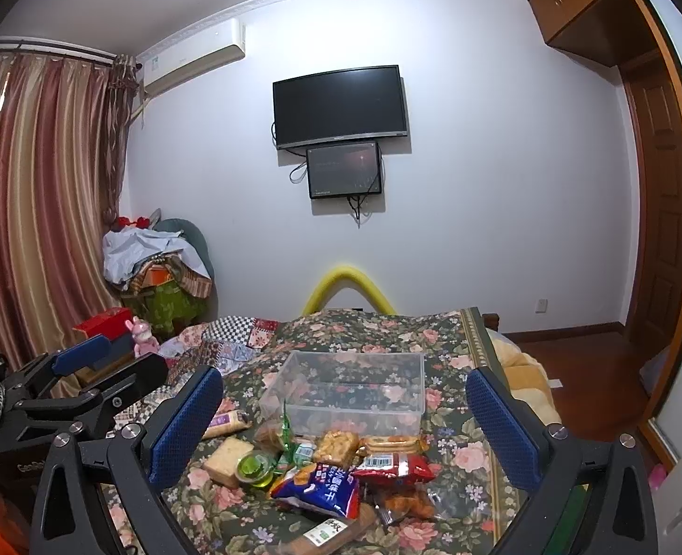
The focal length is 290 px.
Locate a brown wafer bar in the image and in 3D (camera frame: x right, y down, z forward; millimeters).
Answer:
(326, 537), at (-16, 264, 207)

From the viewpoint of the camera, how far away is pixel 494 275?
5.081 ft

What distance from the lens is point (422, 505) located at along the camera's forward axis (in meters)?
0.242

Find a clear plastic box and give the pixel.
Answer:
[352, 384]

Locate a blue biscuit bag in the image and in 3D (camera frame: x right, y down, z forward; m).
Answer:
(319, 490), at (-0.024, 0.233, 0.256)

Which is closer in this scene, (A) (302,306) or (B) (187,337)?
(B) (187,337)

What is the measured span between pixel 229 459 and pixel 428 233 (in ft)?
4.808

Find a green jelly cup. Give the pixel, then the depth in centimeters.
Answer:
(256, 469), 31.7 centimeters

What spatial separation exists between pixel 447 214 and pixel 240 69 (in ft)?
5.233

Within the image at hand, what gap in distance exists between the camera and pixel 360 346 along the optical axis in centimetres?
68.1

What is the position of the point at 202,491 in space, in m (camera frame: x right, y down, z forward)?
(-0.204, 0.309, 0.302)

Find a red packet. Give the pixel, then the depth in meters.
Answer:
[392, 467], 0.259 meters

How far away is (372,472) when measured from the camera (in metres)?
0.256

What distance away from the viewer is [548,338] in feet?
5.137

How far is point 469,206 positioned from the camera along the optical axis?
147.1 cm

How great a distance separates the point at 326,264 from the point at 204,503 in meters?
1.470

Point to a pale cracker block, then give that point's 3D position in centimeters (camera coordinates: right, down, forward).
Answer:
(225, 459), at (-17.1, 26.6, 34.0)

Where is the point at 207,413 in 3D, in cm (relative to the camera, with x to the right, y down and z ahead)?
(-4.8, 4.8, 8.8)

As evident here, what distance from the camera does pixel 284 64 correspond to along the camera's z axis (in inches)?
55.21

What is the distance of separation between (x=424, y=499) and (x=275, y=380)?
1.016 feet

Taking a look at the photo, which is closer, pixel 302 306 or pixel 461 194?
pixel 461 194

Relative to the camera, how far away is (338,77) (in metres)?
1.324
